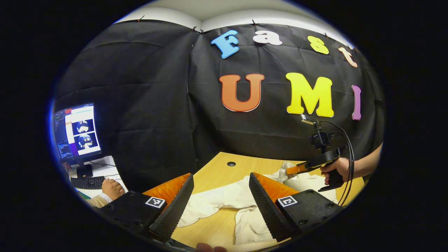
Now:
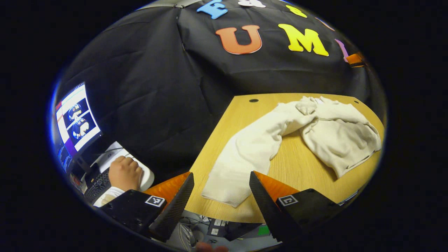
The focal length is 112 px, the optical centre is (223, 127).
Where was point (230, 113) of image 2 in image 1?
[201, 172]
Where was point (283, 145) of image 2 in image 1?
[213, 217]
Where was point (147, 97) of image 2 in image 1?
[144, 132]
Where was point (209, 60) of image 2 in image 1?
[206, 111]
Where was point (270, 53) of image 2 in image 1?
[265, 114]
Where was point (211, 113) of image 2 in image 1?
[197, 158]
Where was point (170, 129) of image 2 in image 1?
[156, 163]
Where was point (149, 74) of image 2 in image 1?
[150, 111]
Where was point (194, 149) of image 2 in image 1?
hidden
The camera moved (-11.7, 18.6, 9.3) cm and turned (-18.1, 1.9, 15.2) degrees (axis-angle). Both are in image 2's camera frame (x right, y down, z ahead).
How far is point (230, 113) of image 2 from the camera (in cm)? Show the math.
In image 1: (201, 172)
Lens distortion: too large to triangulate
Estimated depth: about 49.8 cm
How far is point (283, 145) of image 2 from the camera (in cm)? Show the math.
In image 1: (213, 217)
Lens distortion: too large to triangulate
Estimated depth: about 25.1 cm
